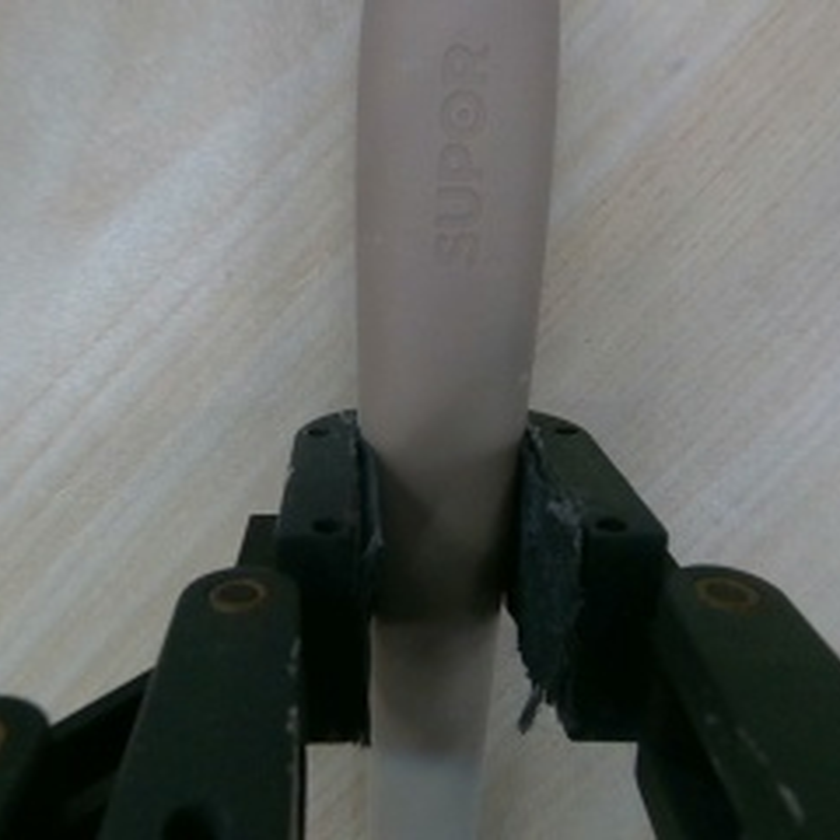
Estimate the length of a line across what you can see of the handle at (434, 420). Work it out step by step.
True size ≈ 1.9 cm
Endpoints: (362, 420), (526, 420)
Size in pixels = 526 - 362 = 164 px
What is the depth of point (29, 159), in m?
0.111
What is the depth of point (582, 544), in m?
0.073
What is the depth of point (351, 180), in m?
0.113
